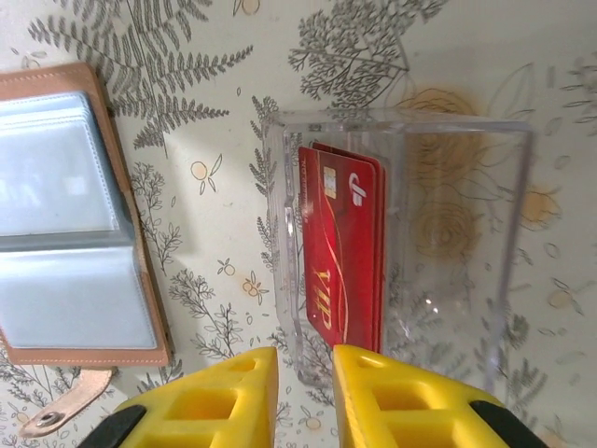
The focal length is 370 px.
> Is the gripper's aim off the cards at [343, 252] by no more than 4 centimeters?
Yep.
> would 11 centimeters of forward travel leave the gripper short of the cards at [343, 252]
Nope.
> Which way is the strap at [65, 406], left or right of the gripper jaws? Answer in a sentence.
To bring the tool in line with the strap at [65, 406], nudge it left.
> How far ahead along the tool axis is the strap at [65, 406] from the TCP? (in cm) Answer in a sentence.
Along where the gripper points, the separation between its tips and the strap at [65, 406] is 6.7 centimeters.
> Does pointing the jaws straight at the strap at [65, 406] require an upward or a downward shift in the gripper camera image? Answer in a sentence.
Judging by the wrist camera, the tool tip reaches alignment with the strap at [65, 406] by moving down.
